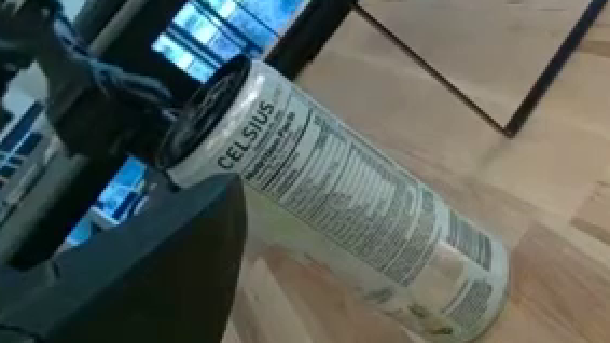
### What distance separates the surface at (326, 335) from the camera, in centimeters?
42.6 centimeters

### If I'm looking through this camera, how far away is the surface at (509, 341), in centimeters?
30.0 centimeters

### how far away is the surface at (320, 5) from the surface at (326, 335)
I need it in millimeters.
436 millimeters

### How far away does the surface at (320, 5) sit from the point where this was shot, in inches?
30.1 inches

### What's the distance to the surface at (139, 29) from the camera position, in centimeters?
111.5 centimeters

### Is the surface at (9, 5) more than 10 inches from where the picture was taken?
yes

